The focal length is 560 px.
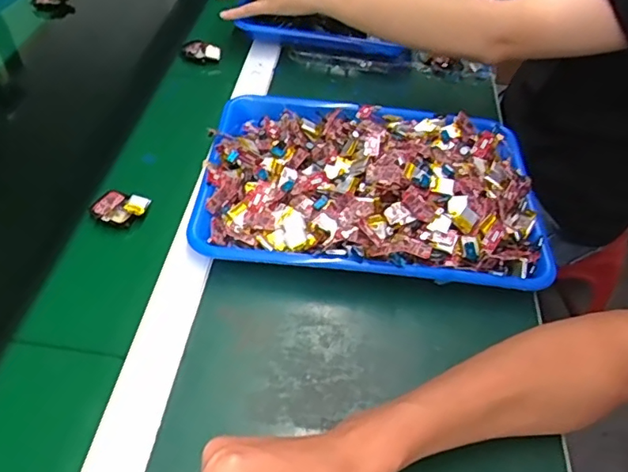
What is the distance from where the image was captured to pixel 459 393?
36.3cm

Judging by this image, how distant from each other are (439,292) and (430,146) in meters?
0.164

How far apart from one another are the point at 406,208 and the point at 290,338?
0.498 feet

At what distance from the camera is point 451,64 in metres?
0.742

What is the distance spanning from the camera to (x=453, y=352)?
18.30 inches

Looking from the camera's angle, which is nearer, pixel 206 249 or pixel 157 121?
pixel 206 249

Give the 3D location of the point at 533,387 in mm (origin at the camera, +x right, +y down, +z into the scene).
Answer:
(149, 103, 376)

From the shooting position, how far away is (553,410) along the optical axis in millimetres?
388

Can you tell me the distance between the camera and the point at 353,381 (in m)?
0.434

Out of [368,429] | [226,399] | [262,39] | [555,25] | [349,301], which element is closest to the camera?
[368,429]

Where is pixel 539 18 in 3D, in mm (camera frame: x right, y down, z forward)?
(241, -232, 593)

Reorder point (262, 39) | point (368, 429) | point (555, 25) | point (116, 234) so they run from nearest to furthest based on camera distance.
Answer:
point (368, 429) < point (116, 234) < point (555, 25) < point (262, 39)

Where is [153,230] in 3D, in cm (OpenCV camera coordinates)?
(-15.6, -0.5, 53.8)

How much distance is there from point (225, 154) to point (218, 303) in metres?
0.160

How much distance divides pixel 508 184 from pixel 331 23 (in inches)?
13.24

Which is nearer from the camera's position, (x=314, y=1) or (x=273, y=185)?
(x=273, y=185)

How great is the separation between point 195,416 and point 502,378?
0.218 metres

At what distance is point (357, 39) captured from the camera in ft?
2.391

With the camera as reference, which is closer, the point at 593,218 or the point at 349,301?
the point at 349,301

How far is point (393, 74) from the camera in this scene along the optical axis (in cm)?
75.8

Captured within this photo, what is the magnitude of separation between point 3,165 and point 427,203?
3.527ft

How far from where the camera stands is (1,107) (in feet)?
3.980

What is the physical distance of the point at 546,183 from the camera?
0.829 meters
